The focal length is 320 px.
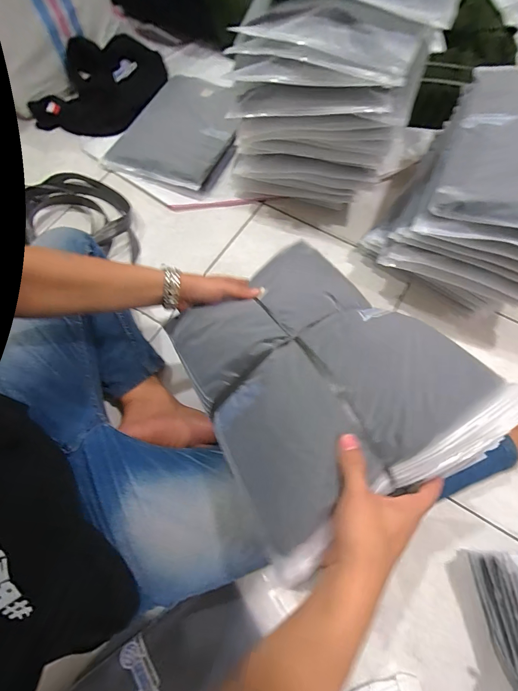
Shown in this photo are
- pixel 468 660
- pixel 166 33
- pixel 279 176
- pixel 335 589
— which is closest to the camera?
pixel 335 589

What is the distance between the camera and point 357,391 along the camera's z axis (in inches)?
13.32

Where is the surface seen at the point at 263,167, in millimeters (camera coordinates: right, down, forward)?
(10, -378, 682)

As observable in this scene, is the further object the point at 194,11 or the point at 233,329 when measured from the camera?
the point at 194,11

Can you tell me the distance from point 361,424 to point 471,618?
16.72 inches

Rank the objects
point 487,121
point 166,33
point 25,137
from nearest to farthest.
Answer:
point 487,121 → point 25,137 → point 166,33

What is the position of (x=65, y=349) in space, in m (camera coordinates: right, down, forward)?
(-0.302, 0.006, 0.500)

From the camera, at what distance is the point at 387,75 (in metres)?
0.462

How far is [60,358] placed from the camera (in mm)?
491

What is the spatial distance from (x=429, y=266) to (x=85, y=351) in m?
0.607

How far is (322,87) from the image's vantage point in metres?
0.498

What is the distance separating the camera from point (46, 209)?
75.2cm

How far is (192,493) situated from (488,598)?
454 mm

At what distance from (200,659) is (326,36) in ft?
2.907

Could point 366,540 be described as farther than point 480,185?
No

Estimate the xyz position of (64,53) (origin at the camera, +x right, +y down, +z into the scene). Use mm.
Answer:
(-477, -714, 788)

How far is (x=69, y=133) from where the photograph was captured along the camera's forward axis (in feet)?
2.781

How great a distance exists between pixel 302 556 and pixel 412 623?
1.176 ft

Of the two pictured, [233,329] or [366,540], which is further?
[233,329]

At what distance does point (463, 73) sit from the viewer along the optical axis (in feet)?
2.618

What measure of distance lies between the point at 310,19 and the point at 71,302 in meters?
0.520

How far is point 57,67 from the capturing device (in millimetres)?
783

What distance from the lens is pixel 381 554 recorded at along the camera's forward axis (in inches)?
10.42
